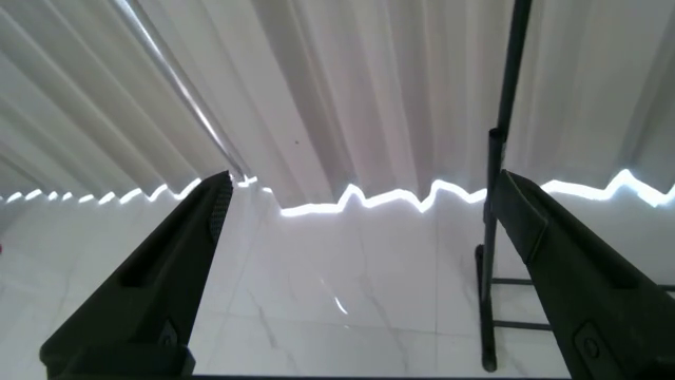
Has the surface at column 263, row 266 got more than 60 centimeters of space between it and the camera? Yes.
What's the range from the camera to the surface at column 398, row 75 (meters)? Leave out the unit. 1.005
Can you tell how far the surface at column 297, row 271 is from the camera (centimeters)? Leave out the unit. 129.4
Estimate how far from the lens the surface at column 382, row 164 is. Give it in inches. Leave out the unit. 51.9
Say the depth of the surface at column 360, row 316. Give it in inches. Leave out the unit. 44.6
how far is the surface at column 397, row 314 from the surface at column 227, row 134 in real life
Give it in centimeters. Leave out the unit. 94.6
